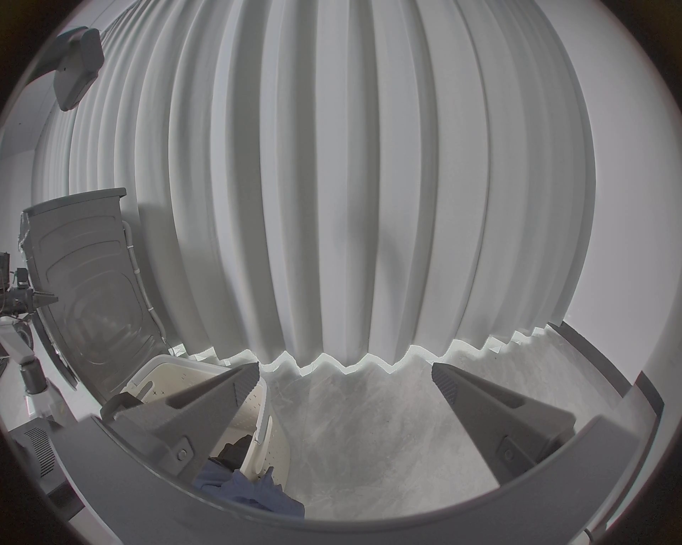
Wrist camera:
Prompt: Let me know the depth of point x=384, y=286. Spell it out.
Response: Sixty-seven centimetres

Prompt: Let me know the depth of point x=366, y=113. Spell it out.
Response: Forty-four centimetres

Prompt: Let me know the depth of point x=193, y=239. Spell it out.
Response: Fifty-seven centimetres

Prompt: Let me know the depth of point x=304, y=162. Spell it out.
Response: Fifty-one centimetres

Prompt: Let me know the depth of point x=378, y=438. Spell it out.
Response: Forty-seven centimetres

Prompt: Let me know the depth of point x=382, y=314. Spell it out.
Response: Seventy centimetres

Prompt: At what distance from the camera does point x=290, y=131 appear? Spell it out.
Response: Forty-five centimetres

